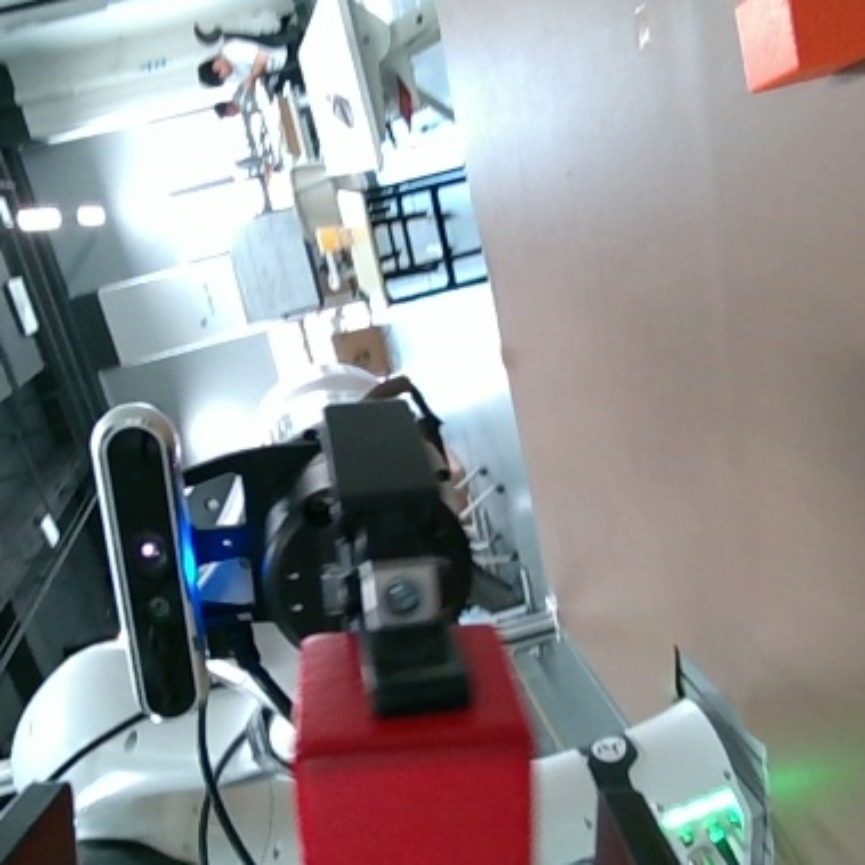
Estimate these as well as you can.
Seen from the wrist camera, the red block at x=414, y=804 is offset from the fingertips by 0.013 m to the right.
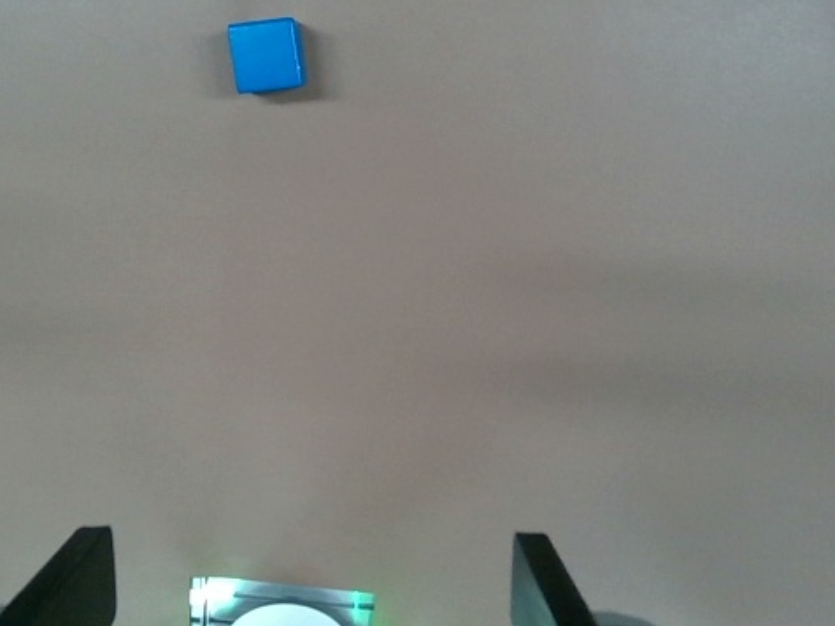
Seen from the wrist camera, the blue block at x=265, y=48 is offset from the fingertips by 0.061 m to the left.
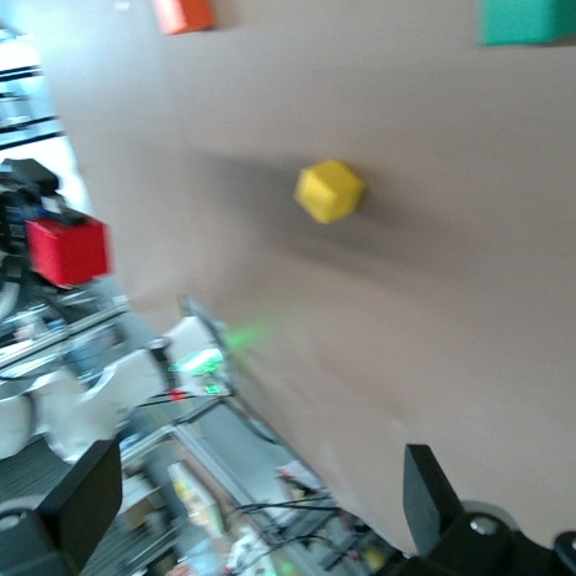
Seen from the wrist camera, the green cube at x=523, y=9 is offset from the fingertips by 0.161 m to the right.
